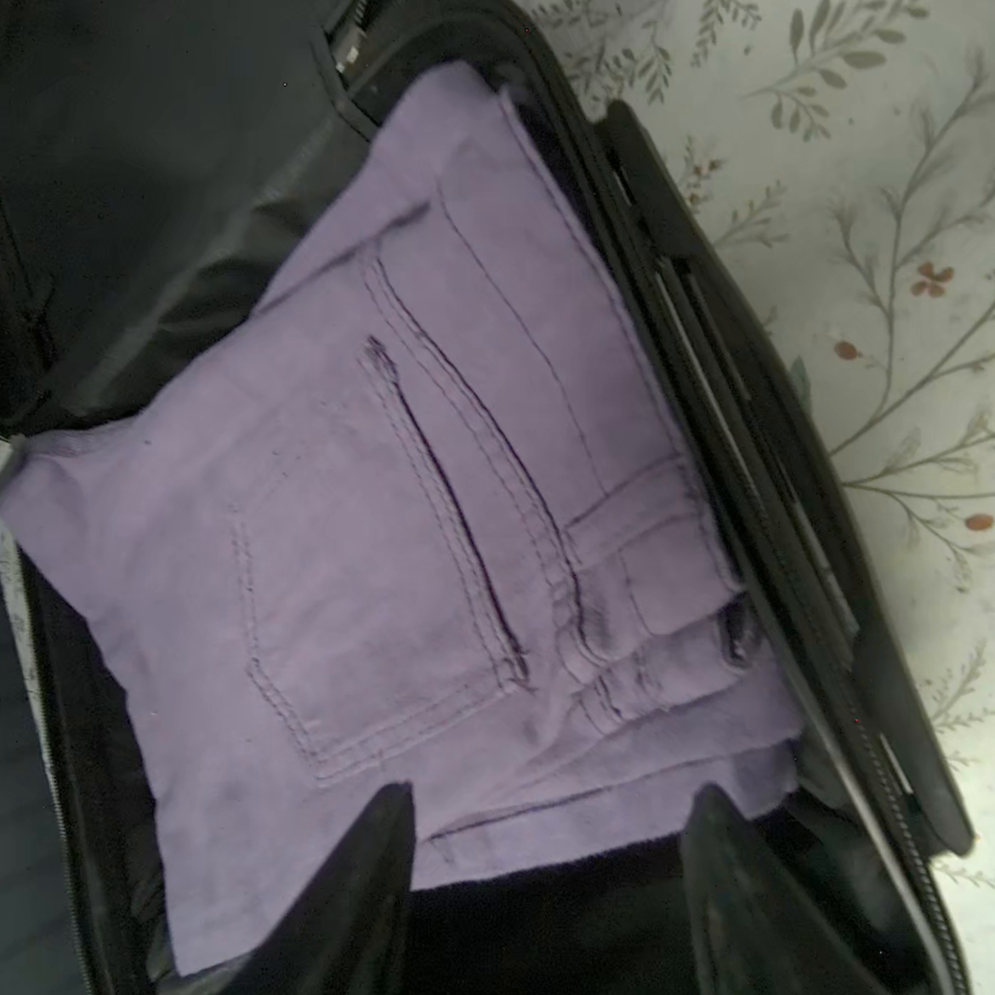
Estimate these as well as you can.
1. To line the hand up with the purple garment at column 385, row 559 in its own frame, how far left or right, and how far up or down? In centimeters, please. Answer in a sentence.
Aligning the claw with the purple garment at column 385, row 559 in gripper coordinates takes 6.1 centimeters left and 3.2 centimeters down.
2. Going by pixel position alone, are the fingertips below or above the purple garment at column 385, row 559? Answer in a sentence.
In the photo, the fingertips are below the purple garment at column 385, row 559.
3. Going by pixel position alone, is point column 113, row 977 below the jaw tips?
Yes.
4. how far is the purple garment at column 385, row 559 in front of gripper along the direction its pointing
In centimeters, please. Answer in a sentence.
The purple garment at column 385, row 559 lies ahead of the gripper tips, along the gripper axis, by 12.2 centimeters.
